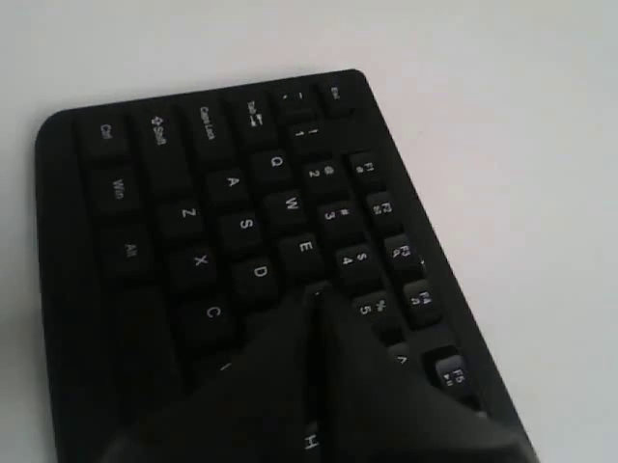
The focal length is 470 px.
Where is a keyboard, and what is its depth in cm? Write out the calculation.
Pixel: (189, 206)
Edges: (41, 278), (441, 251)
Apparent size = sqrt((441 - 41)^2 + (278 - 251)^2) = 401 px
Real size: about 14.5 cm
Depth = focal length * real size / apparent size = 470 * 14.5 / 401 = 17.0 cm
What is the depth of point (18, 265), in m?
0.171
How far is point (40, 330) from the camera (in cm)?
16.4
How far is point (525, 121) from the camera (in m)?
0.249
